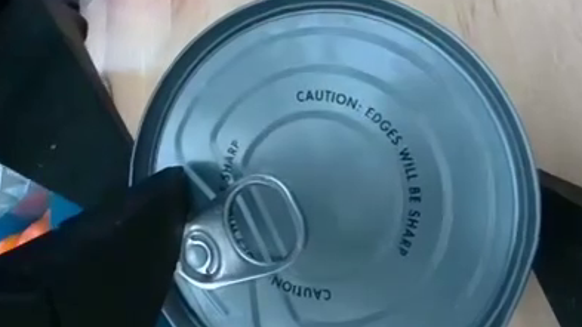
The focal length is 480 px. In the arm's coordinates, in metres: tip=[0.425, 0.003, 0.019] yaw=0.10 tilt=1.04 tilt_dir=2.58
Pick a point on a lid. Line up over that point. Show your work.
Lid: at (335, 184)
Going straight down, the gripper lands at: (340, 188)
Gap right in the picture ~ 0.012 m
Gap up in the picture ~ 0.001 m
Picture right, in the arm's axes = (cos(yaw), sin(yaw)) = (cos(0.10), sin(0.10)) = (0.995, 0.100)
Picture up, in the arm's axes = (-sin(yaw), cos(yaw)) = (-0.100, 0.995)
Move = gap right * picture right + gap up * picture up = 0.012 * (0.995, 0.100) + 0.001 * (-0.100, 0.995) = (0.012, 0.002) m
Target = tip + move = (0.425, 0.003) + (0.012, 0.002) = (0.437, 0.005) m
Distance to move = sqrt(0.012**2 + 0.002**2) = 0.012 m
Lined up already (within 0.02 m)? 0.012 < 0.02, so yes
